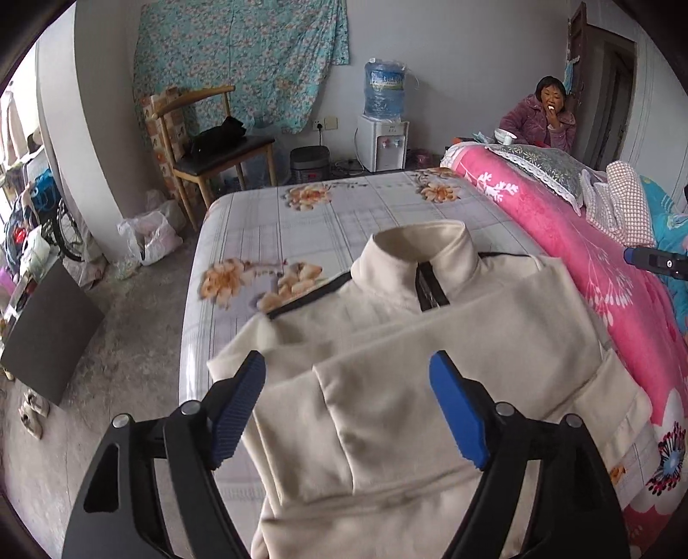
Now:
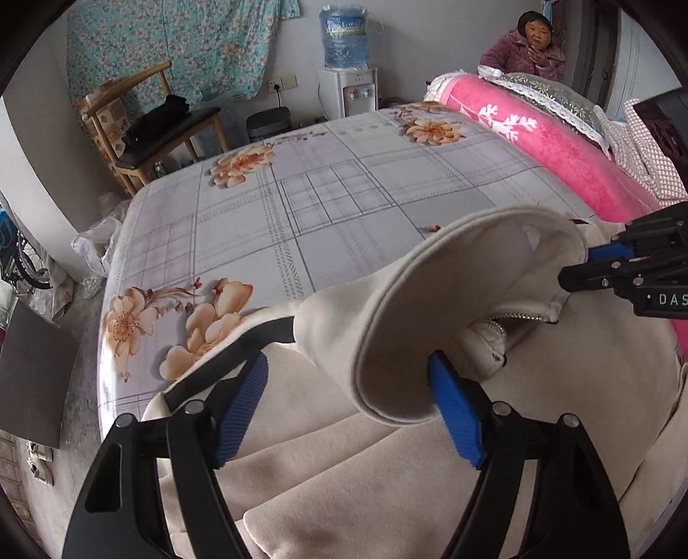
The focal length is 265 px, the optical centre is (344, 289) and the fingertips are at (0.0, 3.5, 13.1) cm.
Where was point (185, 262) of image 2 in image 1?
[274, 249]
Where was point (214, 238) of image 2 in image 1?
[294, 239]
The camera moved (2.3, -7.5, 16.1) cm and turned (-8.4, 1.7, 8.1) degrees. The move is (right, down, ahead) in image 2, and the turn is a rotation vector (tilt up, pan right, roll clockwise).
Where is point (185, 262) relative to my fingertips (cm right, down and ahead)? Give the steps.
In image 1: (274, 249)
Lens distortion: too large to triangulate
Depth ≈ 22.1 cm
Right of the camera ≈ -15.3 cm
Down from the camera ≈ -2.6 cm
Offset = (right, down, depth) - fingertips = (-15.3, -2.6, 22.1) - (0.0, 3.5, 13.1) = (-15.3, -6.1, 9.0) cm
Would the fingertips close on that exact spot? no
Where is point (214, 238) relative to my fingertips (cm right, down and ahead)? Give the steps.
In image 1: (294, 239)
Lens distortion: too large to triangulate
Depth ≈ 23.4 cm
Right of the camera ≈ -12.7 cm
Down from the camera ≈ -5.0 cm
Offset = (right, down, depth) - fingertips = (-12.7, -5.0, 23.4) - (0.0, 3.5, 13.1) = (-12.7, -8.5, 10.3) cm
Would the fingertips close on that exact spot? no
